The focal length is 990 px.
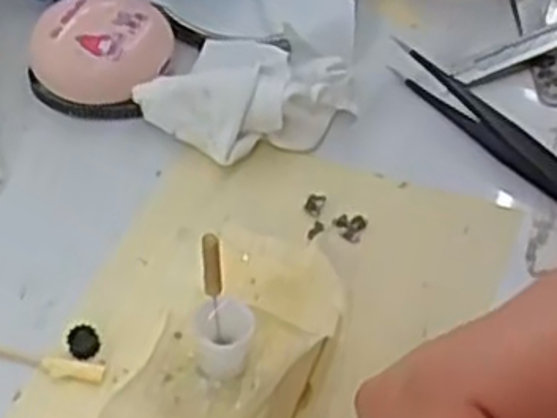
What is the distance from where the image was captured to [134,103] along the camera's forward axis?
13.14 inches

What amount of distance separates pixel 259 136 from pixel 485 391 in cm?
16.9

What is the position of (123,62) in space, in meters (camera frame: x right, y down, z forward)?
(-0.052, -0.049, 0.330)

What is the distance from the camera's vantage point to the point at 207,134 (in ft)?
1.06

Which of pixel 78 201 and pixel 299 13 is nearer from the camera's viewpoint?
pixel 78 201

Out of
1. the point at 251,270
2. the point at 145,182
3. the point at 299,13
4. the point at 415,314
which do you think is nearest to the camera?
the point at 251,270

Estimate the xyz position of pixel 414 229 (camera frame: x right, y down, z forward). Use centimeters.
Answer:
(4.2, 0.6, 31.2)

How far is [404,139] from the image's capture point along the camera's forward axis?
1.107 ft

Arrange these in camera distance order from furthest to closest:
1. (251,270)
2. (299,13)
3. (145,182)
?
1. (299,13)
2. (145,182)
3. (251,270)

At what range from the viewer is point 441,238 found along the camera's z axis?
31.1 cm

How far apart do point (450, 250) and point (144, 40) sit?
12.4 cm

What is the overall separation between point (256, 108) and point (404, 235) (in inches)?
2.50

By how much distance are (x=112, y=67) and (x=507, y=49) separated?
5.57 inches

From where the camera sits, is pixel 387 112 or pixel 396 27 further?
pixel 396 27

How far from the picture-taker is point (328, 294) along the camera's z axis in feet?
0.83

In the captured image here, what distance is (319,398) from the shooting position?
0.892 feet

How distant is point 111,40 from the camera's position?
33.0 centimetres

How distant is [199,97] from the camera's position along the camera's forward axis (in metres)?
0.32

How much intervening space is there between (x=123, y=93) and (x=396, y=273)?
4.32 inches

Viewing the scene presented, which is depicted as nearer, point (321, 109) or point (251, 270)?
point (251, 270)

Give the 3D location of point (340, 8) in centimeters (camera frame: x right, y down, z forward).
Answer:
(2.3, -7.5, 36.8)

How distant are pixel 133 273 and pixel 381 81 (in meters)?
0.12

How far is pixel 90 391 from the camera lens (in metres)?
0.27
